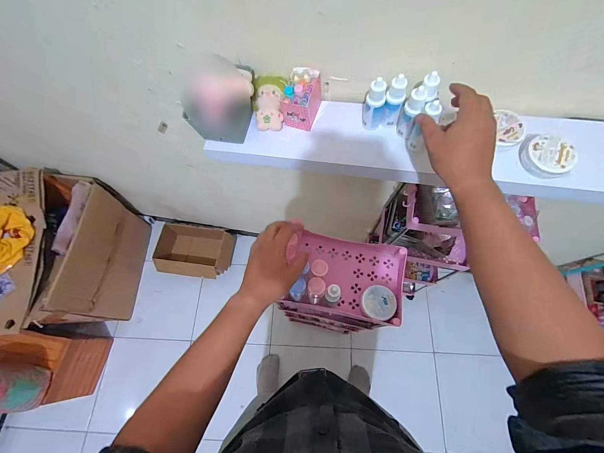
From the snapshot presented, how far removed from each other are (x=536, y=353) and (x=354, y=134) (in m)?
0.443

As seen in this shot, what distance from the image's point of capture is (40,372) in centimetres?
98.9

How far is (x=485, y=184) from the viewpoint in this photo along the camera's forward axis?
0.359 meters

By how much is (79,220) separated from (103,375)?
2.569 feet

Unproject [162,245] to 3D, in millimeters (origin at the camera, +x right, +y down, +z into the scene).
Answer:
(-752, 104, 1504)

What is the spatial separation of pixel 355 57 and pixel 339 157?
196 mm

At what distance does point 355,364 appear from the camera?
1325 mm

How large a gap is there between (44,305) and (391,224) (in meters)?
1.257

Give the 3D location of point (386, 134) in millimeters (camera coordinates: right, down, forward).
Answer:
(168, -182, 555)

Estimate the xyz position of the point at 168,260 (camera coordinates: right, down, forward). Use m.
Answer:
(-0.714, 0.182, 1.498)

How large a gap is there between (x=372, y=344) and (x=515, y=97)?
119.0 centimetres

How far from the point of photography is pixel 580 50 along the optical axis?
43.1 centimetres

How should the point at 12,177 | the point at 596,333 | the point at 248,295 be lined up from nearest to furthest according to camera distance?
the point at 596,333, the point at 248,295, the point at 12,177

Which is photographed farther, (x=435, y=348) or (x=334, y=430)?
(x=435, y=348)

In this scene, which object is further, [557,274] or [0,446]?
[0,446]

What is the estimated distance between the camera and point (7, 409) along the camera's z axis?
0.921 meters

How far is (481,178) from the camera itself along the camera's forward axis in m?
0.365

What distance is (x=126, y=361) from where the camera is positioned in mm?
1412

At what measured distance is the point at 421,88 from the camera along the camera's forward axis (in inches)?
18.03

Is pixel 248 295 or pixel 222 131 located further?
pixel 222 131

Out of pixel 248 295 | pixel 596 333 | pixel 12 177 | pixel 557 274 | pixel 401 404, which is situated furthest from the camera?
pixel 401 404

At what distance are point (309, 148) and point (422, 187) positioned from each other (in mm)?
306

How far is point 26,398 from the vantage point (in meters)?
0.973
